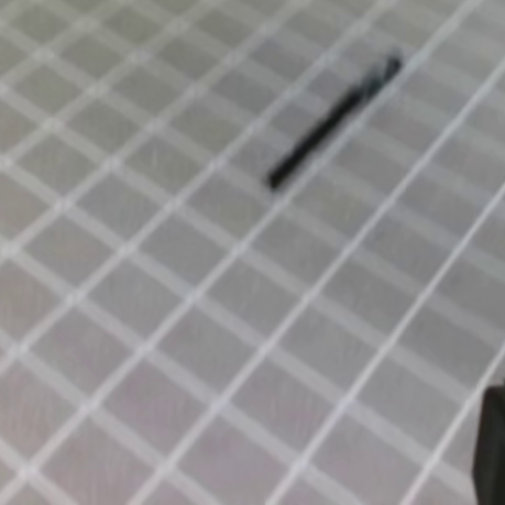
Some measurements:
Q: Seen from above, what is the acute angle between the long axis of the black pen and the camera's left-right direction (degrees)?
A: 50
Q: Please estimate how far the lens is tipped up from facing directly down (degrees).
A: 30
